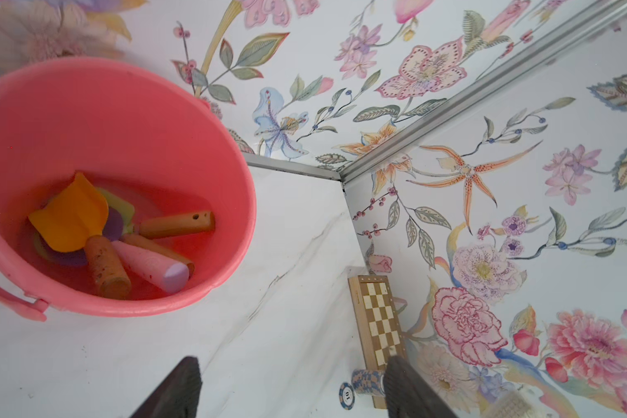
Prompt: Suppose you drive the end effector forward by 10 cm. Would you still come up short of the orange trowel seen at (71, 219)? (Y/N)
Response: Y.

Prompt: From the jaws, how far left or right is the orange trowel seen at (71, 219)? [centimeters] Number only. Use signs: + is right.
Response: -23.7

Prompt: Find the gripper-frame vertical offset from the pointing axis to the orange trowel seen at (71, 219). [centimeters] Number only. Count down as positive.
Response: 4.8

